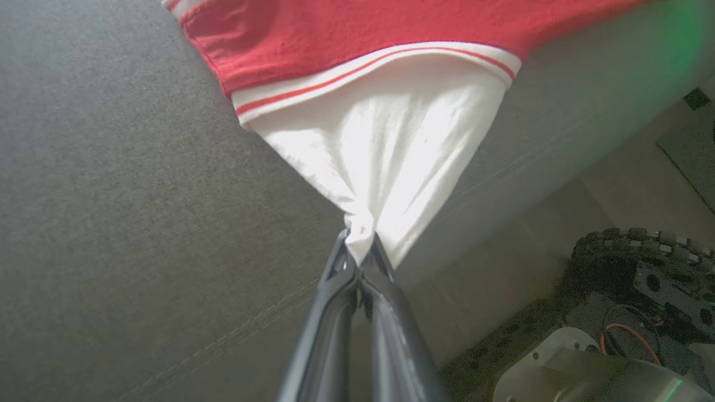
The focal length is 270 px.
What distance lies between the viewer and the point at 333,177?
0.12m

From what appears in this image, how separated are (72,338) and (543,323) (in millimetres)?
488

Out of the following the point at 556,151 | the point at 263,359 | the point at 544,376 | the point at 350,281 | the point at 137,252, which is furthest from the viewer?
the point at 544,376

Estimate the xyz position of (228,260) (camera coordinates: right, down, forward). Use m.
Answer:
(-0.062, 0.023, 0.130)

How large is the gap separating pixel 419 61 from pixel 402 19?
0.122 ft

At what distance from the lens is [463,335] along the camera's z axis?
478 mm

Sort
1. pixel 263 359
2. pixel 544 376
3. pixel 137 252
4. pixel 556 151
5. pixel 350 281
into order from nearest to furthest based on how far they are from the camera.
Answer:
pixel 350 281
pixel 137 252
pixel 263 359
pixel 556 151
pixel 544 376

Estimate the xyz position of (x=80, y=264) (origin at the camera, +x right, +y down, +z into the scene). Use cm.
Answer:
(-12.2, 2.3, 11.4)

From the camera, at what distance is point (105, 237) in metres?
0.12

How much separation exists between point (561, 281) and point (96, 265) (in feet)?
2.14

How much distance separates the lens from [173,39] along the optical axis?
0.14 m

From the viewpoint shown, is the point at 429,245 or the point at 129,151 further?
the point at 429,245

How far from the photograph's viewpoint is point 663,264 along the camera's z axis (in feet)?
1.22

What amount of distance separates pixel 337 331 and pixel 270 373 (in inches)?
4.18

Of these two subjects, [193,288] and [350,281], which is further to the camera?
[193,288]

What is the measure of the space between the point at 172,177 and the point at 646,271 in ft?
1.88

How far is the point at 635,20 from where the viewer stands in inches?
8.75

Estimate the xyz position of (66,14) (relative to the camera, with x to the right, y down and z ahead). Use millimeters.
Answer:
(-155, -106, 132)

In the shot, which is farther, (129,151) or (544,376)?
(544,376)

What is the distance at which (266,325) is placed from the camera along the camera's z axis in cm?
14.0

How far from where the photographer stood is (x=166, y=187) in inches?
4.92

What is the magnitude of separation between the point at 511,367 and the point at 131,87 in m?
0.44

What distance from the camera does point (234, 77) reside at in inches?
5.10
